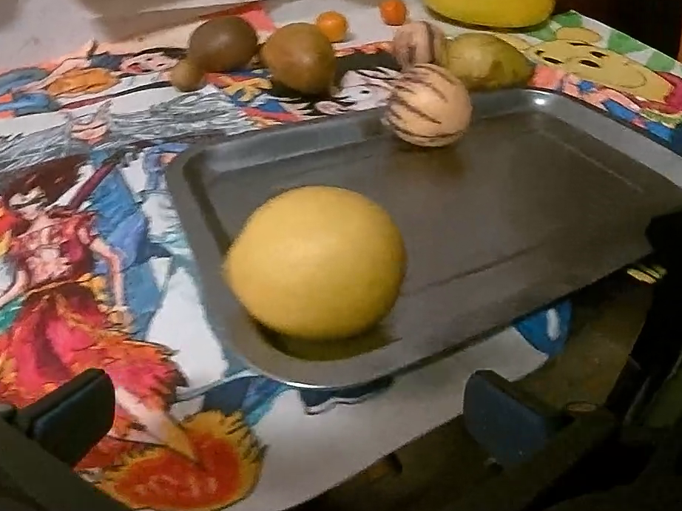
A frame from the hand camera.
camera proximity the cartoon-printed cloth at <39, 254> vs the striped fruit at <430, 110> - the cartoon-printed cloth
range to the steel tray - 0.287 meters
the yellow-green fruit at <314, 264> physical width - 0.060 meters
